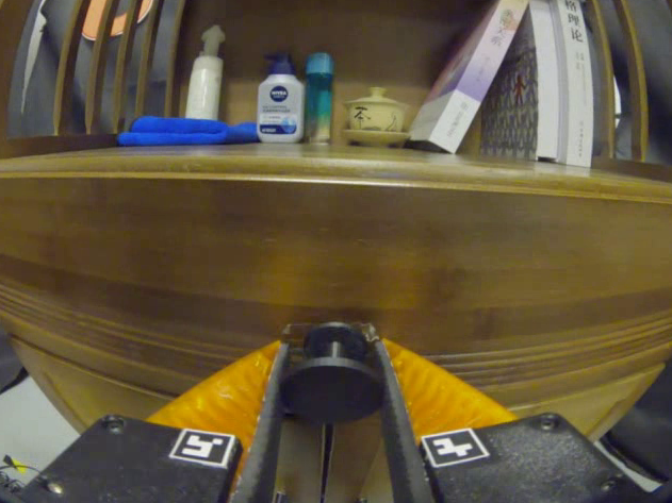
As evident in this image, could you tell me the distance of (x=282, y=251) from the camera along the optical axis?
13.1 cm

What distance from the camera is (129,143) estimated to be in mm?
304

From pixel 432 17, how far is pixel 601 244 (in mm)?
453

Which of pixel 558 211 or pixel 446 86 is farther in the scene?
pixel 446 86

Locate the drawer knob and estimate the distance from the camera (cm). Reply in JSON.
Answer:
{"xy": [331, 376], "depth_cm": 10.6}

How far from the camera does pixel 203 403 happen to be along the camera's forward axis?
0.305 ft

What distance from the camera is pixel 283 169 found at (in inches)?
4.82

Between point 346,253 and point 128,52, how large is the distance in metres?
0.388

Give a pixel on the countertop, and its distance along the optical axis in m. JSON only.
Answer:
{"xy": [328, 161], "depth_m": 0.124}

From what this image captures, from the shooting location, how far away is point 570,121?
26.5 centimetres

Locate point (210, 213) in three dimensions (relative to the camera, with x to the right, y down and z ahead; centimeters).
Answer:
(-4.9, -1.6, 12.6)

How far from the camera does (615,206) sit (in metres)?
0.118

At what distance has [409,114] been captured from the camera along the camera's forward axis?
1.402 feet

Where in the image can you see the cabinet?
(9,88)

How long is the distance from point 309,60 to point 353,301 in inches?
15.33

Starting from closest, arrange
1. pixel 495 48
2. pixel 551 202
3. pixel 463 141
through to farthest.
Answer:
1. pixel 551 202
2. pixel 495 48
3. pixel 463 141

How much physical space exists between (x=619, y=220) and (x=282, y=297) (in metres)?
0.160

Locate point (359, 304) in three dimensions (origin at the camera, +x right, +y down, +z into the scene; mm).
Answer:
(9, 25, 138)

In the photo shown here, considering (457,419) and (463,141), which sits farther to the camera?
(463,141)

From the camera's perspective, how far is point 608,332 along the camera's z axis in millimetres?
144
